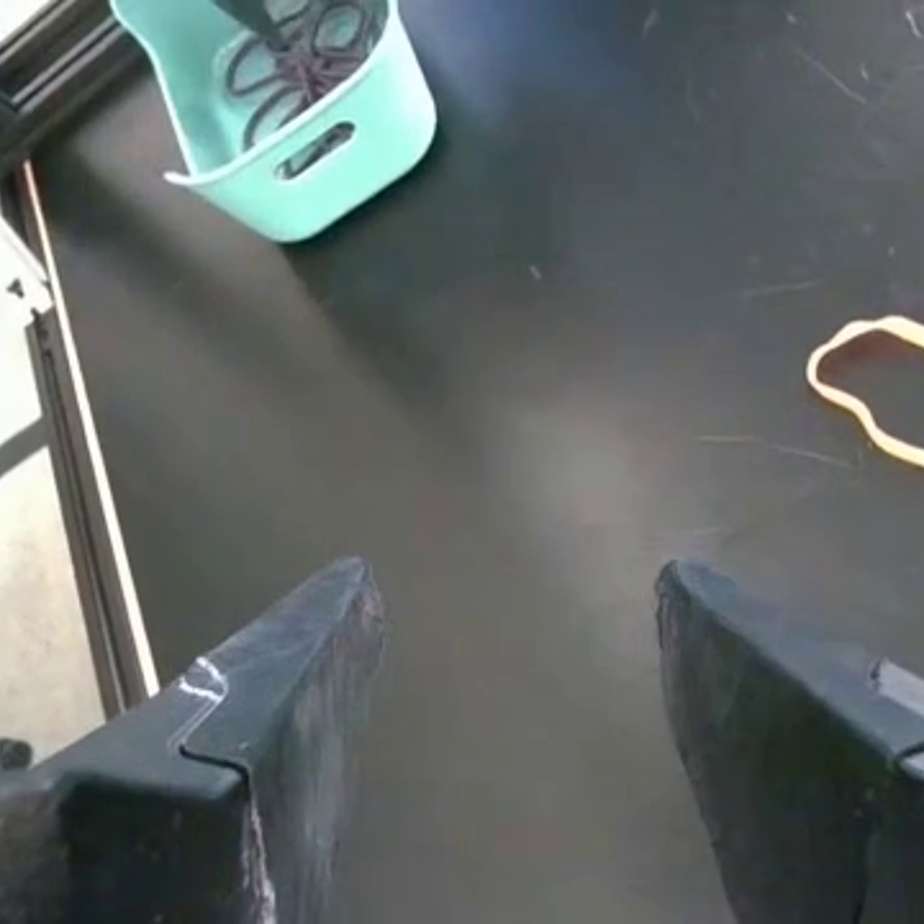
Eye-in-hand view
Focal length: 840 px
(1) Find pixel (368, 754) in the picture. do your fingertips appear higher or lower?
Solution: In the picture, the fingertips appear higher than pixel (368, 754).
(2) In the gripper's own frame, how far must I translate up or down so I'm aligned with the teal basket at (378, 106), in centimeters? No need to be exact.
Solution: Move 7 cm up.
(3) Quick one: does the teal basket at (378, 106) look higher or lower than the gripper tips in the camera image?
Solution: In the camera image, the teal basket at (378, 106) appears higher than the gripper tips.
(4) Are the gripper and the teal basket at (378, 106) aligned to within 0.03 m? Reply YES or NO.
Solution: NO
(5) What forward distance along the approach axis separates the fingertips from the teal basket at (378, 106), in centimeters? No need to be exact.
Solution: Roughly 23 cm ahead of the tips.
